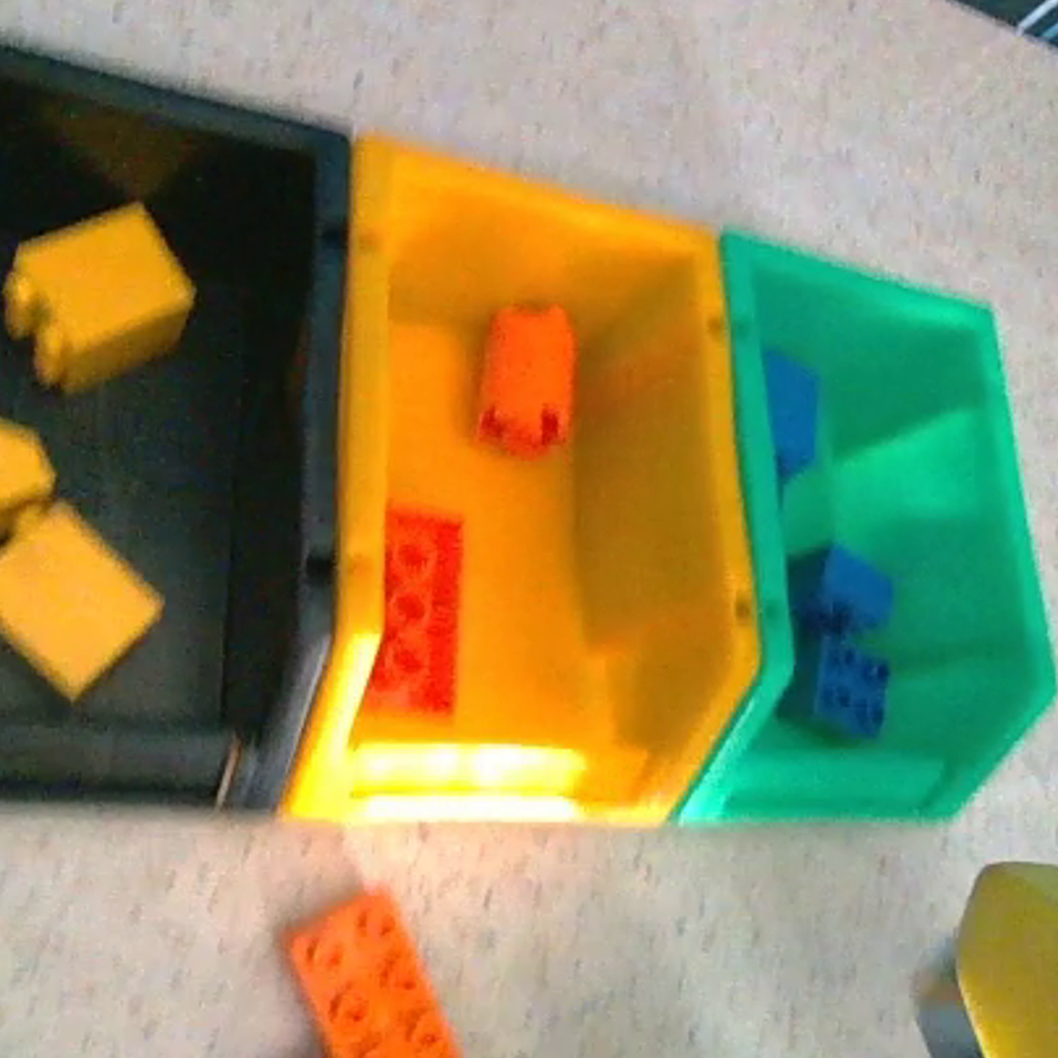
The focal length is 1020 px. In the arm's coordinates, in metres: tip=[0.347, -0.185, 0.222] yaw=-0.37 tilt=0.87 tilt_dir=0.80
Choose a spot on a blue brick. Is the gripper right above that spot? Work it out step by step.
Blue brick: pixel (836, 590)
Where the gripper would land: (126, 873)
Gap right in the picture ~ 0.228 m
Gap up in the picture ~ 0.097 m
Picture right, in the arm's axes = (cos(yaw), sin(yaw)) = (cos(-0.37), sin(-0.37)) = (0.932, -0.362)
Picture up, in the arm's axes = (-sin(yaw), cos(yaw)) = (0.362, 0.932)
Move = gap right * picture right + gap up * picture up = 0.228 * (0.932, -0.362) + 0.097 * (0.362, 0.932) = (0.248, 0.008) m
New position = tip + move = (0.347, -0.185) + (0.248, 0.008) = (0.595, -0.177) m
Length of the move = sqrt(0.248**2 + 0.008**2) = 0.248 m
Lined up (within 0.02 m)? 0.248 >= 0.02, so no
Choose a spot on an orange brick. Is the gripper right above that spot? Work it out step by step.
Orange brick: pixel (381, 1022)
Where the gripper would land: (126, 873)
Gap right in the picture ~ 0.068 m
Gap up in the picture ~ -0.037 m
Picture right, in the arm's axes = (cos(yaw), sin(yaw)) = (cos(-0.37), sin(-0.37)) = (0.932, -0.362)
Picture up, in the arm's axes = (-sin(yaw), cos(yaw)) = (0.362, 0.932)
Move = gap right * picture right + gap up * picture up = 0.068 * (0.932, -0.362) + (-0.037) * (0.362, 0.932) = (0.050, -0.059) m
New position = tip + move = (0.347, -0.185) + (0.050, -0.059) = (0.397, -0.244) m
Length of the move = sqrt(0.050**2 + (-0.059)**2) = 0.077 m
Lined up (within 0.02 m)? 0.077 >= 0.02, so no
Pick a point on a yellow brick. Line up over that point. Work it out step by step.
Yellow brick: pixel (103, 291)
Where the gripper would land: (126, 873)
Gap right in the picture ~ -0.026 m
Gap up in the picture ~ 0.154 m
Picture right, in the arm's axes = (cos(yaw), sin(yaw)) = (cos(-0.37), sin(-0.37)) = (0.932, -0.362)
Picture up, in the arm's axes = (-sin(yaw), cos(yaw)) = (0.362, 0.932)
Move = gap right * picture right + gap up * picture up = -0.026 * (0.932, -0.362) + 0.154 * (0.362, 0.932) = (0.032, 0.153) m
New position = tip + move = (0.347, -0.185) + (0.032, 0.153) = (0.379, -0.032) m
Length of the move = sqrt(0.032**2 + 0.153**2) = 0.156 m
Lined up already (within 0.02 m)? 0.156 >= 0.02, so no
